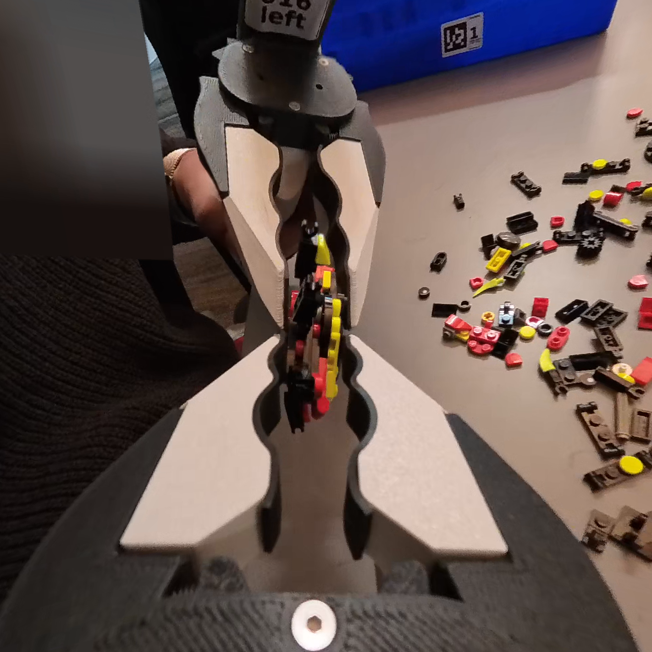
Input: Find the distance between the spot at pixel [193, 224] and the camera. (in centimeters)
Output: About 29.8 cm.
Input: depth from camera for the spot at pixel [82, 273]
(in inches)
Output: About 8.2 in.
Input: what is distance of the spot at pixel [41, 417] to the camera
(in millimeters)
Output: About 168 mm.
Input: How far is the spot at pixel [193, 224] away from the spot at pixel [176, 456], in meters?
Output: About 0.255 m.
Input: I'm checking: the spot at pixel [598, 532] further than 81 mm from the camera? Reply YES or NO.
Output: YES.
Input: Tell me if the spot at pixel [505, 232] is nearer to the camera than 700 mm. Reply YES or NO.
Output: YES.
